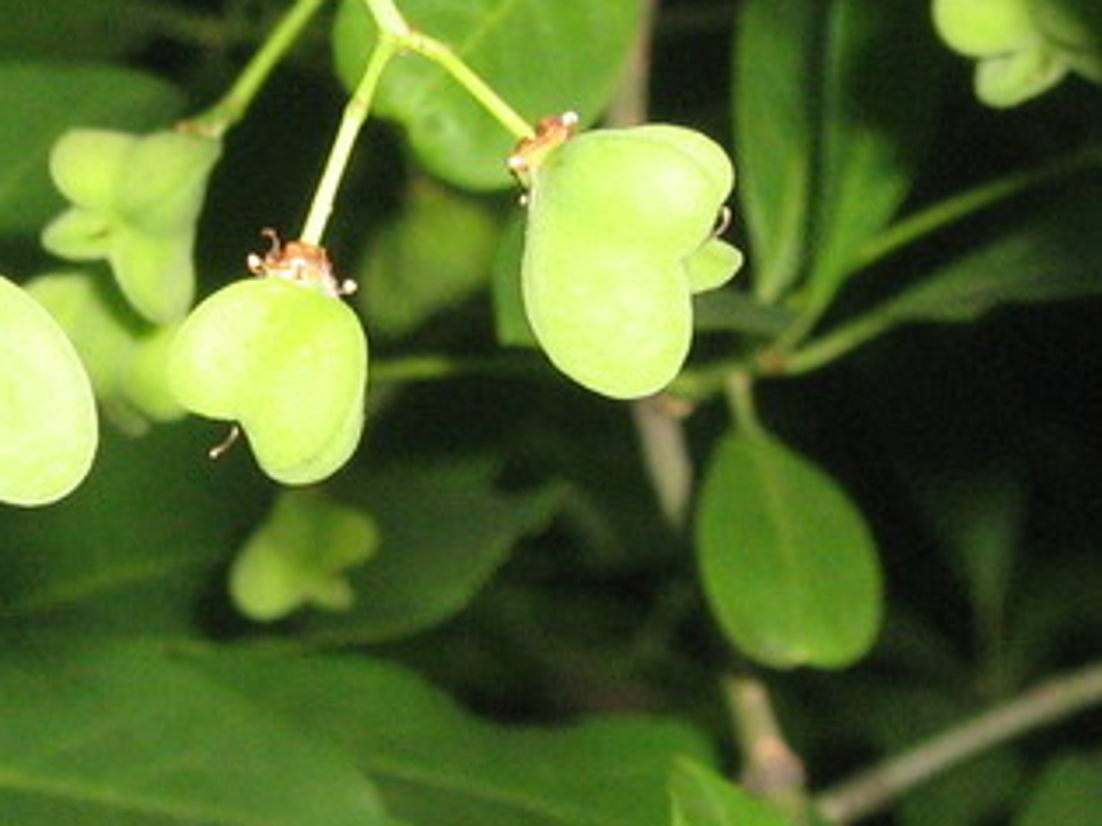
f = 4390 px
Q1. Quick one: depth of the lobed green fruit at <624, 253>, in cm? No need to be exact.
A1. 18

